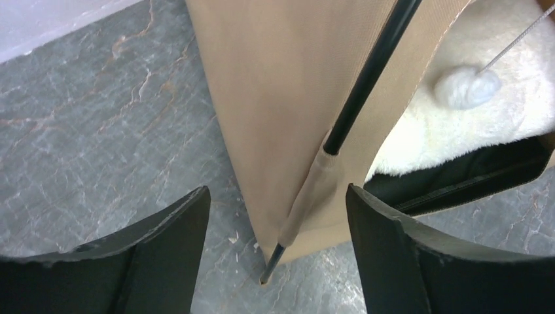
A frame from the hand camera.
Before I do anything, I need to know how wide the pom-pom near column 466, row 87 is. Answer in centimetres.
4.8 centimetres
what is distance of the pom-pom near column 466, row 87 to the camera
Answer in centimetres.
22.1 centimetres
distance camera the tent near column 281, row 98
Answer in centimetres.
17.3 centimetres
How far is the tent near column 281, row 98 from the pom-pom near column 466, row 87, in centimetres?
15.5 centimetres
